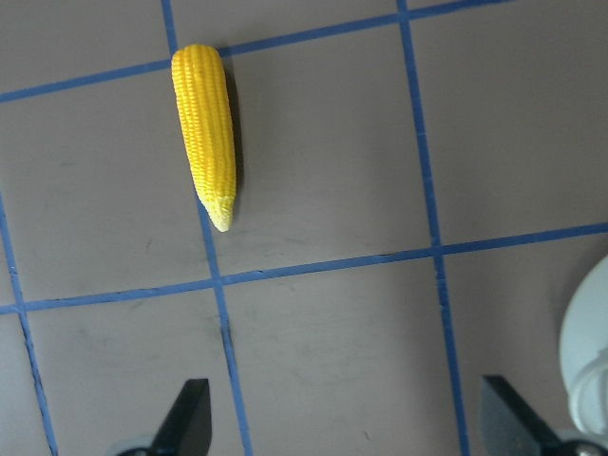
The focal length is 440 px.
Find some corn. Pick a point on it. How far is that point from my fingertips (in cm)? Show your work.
Where the fingertips would meet: pixel (340, 387), depth ≈ 16.0 cm
Corn: pixel (197, 70), depth ≈ 42.4 cm
Forward = object depth - fingertip depth = 42.4 - 16.0 = 26.4 cm
Right of the fingertips ≈ -11.9 cm
Down from the fingertips ≈ -20.9 cm
Straight-line distance = √(forward² + right² + down²) = √(26.4² + (-11.9)² + (-20.9)²) = 35.7 cm
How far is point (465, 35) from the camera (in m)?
0.433
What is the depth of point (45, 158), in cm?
49.1
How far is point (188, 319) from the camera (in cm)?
49.5
